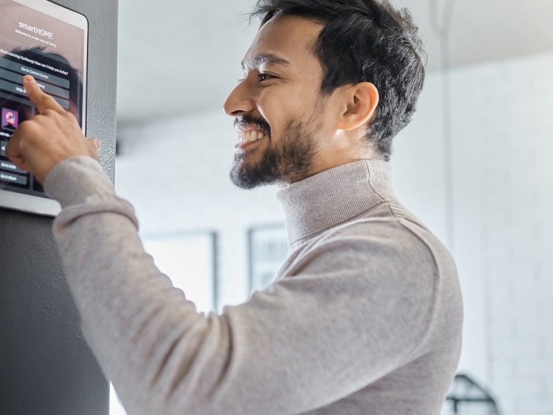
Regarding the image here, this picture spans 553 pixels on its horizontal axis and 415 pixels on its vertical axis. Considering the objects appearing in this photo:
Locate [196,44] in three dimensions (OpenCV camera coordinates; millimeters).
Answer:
(-389, -790, 3836)

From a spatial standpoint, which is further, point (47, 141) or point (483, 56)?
point (483, 56)

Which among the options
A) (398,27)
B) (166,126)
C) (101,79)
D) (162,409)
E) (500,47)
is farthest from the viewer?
(166,126)

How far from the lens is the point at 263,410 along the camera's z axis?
2.41ft

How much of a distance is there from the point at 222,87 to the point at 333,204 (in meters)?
3.54

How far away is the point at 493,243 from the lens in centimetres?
398

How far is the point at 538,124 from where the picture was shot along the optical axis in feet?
13.0

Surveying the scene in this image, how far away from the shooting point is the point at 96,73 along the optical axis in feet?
3.44

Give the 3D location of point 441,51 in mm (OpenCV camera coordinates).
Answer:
(811, -770, 3965)

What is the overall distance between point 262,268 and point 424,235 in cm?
377

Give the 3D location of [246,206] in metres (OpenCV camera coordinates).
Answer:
(-0.18, 0.00, 4.75)

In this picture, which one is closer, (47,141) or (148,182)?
(47,141)

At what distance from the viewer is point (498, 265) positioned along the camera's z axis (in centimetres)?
395

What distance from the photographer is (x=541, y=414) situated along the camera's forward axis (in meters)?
3.75

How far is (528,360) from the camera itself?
3.81m

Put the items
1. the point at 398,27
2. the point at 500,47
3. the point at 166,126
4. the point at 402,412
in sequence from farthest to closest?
the point at 166,126 > the point at 500,47 > the point at 398,27 > the point at 402,412

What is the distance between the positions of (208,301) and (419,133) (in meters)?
1.61

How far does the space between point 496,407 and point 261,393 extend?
2604mm

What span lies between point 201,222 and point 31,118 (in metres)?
4.04

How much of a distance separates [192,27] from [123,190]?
6.78 feet

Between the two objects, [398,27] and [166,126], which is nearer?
[398,27]

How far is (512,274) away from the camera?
391 centimetres

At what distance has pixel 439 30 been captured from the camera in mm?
3708
